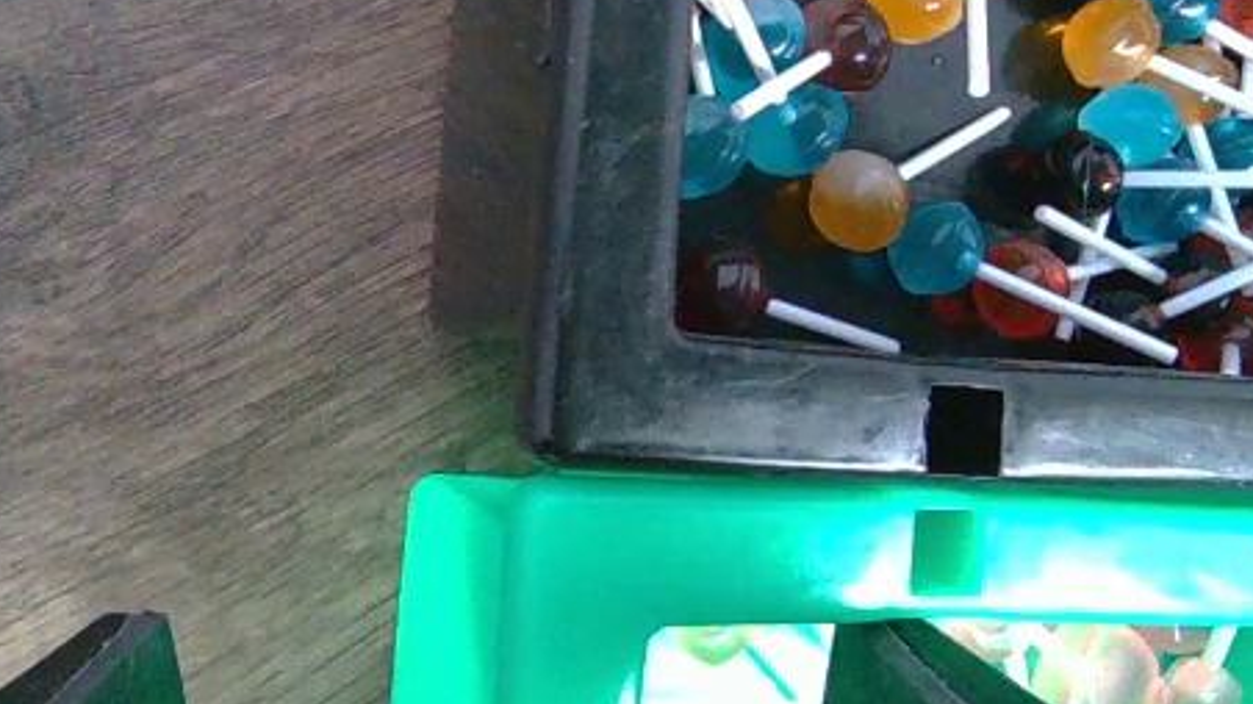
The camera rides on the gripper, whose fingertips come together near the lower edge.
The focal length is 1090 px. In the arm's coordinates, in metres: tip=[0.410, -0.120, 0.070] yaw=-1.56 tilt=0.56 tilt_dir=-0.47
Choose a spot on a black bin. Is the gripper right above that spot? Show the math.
Black bin: pixel (572, 20)
Going straight down, the gripper lands at: (506, 674)
Error right in the image ≈ 0.005 m
Error up in the image ≈ 0.057 m
Image right, in the arm's axes = (cos(yaw), sin(yaw)) = (cos(-1.56), sin(-1.56)) = (0.011, -1.000)
Image up, in the arm's axes = (-sin(yaw), cos(yaw)) = (1.000, 0.011)
Move = error right × image right + error up × image up = 0.005 × (0.011, -1.000) + 0.057 × (1.000, 0.011) = (0.057, -0.004) m
New position = tip + move = (0.410, -0.120) + (0.057, -0.004) = (0.467, -0.124) m
Distance to move = √(0.057² + (-0.004)²) = 0.057 m
Lined up (within 0.02 m)? 0.057 ≥ 0.02, so no
